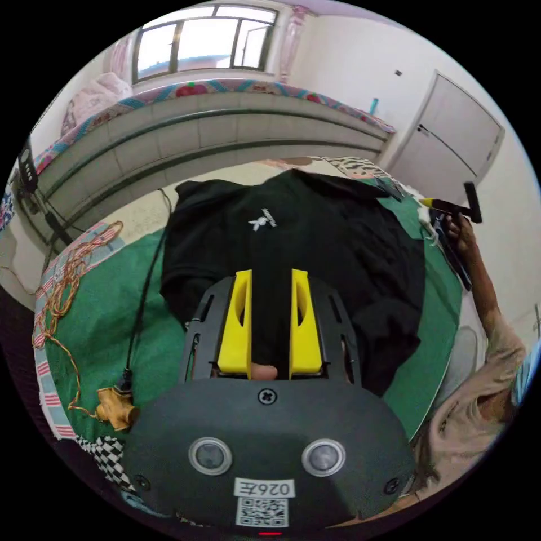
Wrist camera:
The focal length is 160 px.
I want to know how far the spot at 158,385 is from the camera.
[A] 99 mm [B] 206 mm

[B]

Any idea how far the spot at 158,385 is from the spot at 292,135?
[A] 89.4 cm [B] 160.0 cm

[B]

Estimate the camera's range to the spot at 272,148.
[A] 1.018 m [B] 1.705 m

[A]

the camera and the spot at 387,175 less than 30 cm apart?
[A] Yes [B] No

[B]

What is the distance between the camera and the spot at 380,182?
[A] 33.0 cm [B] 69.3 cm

[B]

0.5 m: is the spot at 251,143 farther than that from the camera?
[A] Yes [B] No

[A]

